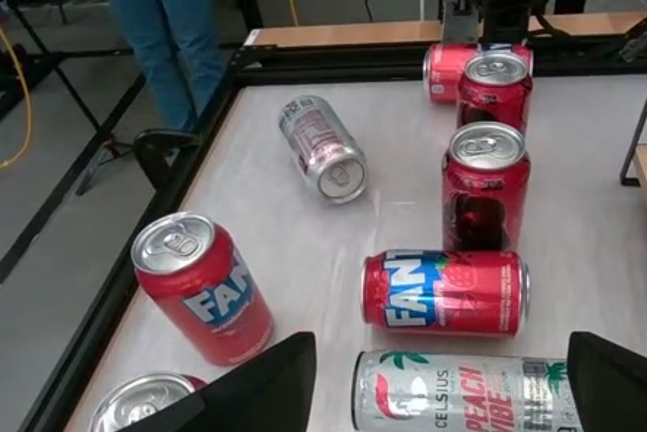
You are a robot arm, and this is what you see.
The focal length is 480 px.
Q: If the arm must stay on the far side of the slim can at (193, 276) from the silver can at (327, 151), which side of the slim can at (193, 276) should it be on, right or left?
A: left
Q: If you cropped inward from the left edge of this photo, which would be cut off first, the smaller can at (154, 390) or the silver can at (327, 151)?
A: the smaller can
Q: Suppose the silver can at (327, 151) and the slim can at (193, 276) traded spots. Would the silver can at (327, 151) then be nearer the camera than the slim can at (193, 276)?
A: yes
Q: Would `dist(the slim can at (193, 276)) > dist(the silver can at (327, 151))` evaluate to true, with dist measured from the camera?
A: no
